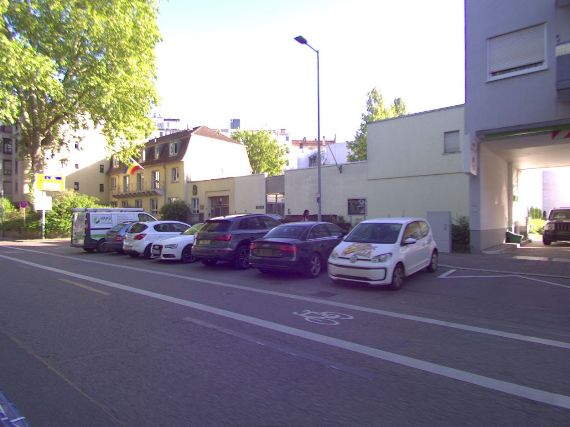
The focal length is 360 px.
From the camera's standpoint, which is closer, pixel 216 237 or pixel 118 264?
pixel 216 237

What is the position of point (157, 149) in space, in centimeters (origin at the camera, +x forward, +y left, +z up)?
(4200, 1531, 749)

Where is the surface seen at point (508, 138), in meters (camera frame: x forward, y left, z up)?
(11.76, -7.18, 2.37)

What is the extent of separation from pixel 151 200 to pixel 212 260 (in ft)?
113

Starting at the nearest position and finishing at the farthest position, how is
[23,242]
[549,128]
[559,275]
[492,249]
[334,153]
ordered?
[559,275] < [549,128] < [492,249] < [23,242] < [334,153]

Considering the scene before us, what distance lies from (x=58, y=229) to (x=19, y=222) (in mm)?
5119

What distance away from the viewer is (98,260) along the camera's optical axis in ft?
46.8

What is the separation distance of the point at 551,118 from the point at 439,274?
619cm

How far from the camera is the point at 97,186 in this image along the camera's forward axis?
1897 inches

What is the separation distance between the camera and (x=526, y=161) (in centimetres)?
1628

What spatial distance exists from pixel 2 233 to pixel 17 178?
14.6m

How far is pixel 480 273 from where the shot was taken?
918cm

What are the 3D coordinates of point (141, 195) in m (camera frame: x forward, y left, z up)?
(41.70, 17.13, 2.09)

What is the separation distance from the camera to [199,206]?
1461 inches

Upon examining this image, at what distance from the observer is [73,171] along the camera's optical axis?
45587 millimetres

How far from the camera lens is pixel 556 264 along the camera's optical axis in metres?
9.83

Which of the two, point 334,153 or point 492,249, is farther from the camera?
point 334,153

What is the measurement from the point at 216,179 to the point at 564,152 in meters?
35.0

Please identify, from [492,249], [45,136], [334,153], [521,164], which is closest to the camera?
[492,249]

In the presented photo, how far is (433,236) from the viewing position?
9472 mm

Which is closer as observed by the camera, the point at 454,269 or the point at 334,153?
the point at 454,269

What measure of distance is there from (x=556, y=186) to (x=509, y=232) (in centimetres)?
3586

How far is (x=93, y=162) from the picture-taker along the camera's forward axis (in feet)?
157
